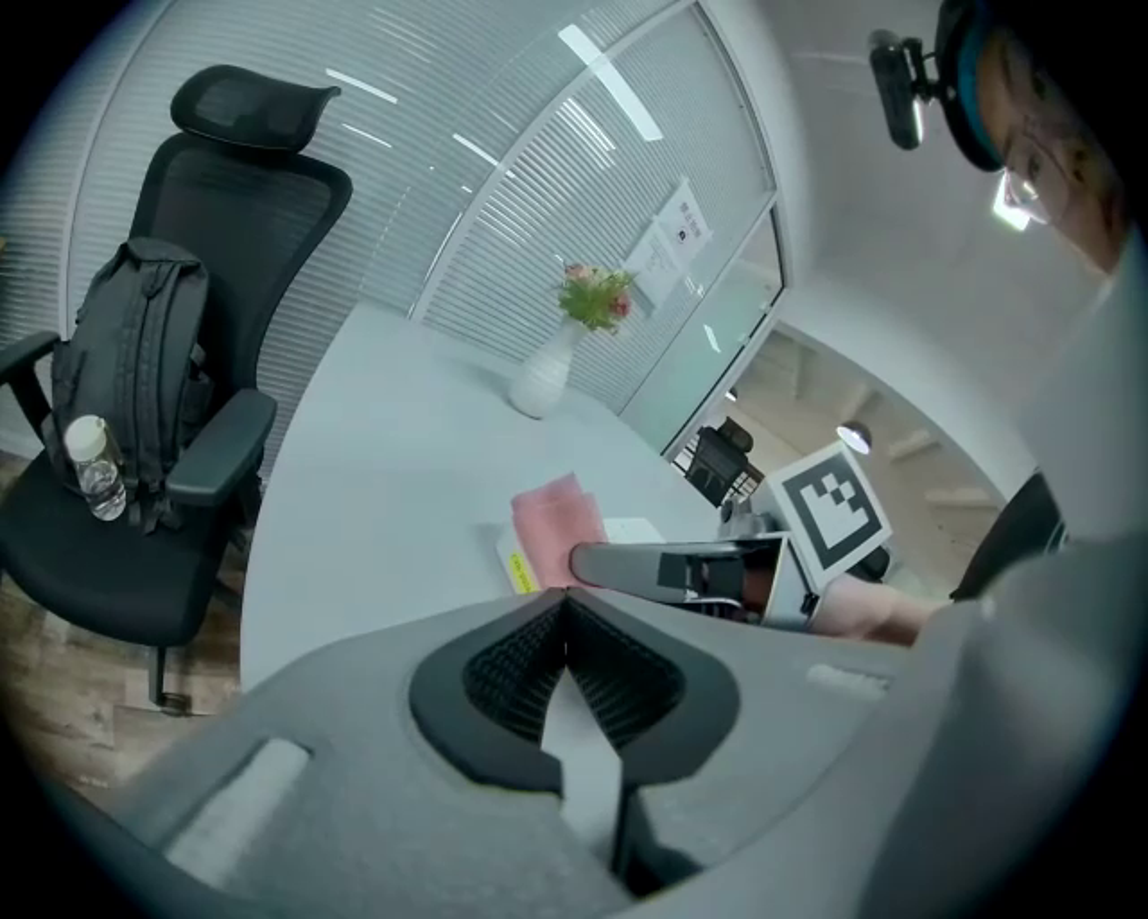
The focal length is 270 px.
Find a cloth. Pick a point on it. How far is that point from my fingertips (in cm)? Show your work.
Where the fingertips would meet: pixel (590, 580), depth ≈ 11.0 cm
Cloth: pixel (556, 516), depth ≈ 19.2 cm
Ahead = object depth - fingertip depth = 19.2 - 11.0 = 8.2 cm
Right of the fingertips ≈ -1.9 cm
Down from the fingertips ≈ -1.0 cm
Total distance = √(ahead² + right² + down²) = √(8.2² + (-1.9)² + (-1.0)²) = 8.5 cm
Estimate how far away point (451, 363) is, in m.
0.53
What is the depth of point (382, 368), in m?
0.34
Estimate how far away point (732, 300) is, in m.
1.51
